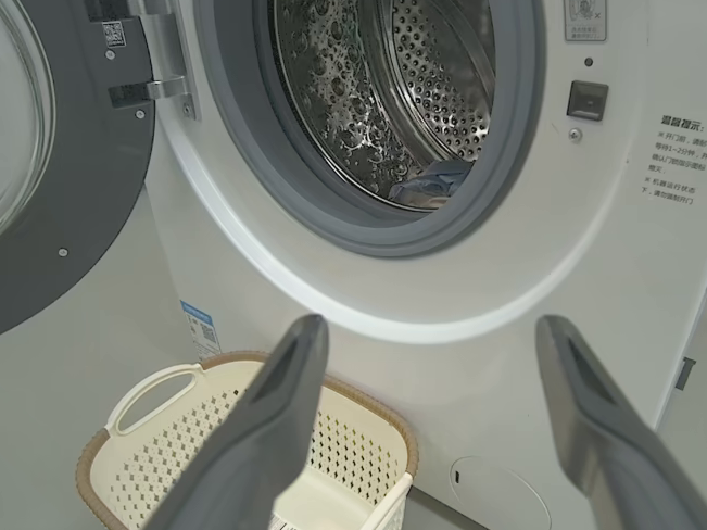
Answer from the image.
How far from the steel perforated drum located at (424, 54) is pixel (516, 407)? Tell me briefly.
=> Just about 58.2 cm.
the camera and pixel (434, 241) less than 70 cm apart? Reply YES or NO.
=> YES
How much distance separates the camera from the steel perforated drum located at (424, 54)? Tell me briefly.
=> Close to 82.3 cm.
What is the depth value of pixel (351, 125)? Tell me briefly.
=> Around 77.0 cm.
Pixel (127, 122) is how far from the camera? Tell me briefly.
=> 54.7 cm, roughly.
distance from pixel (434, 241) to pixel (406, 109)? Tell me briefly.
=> ~39.5 cm
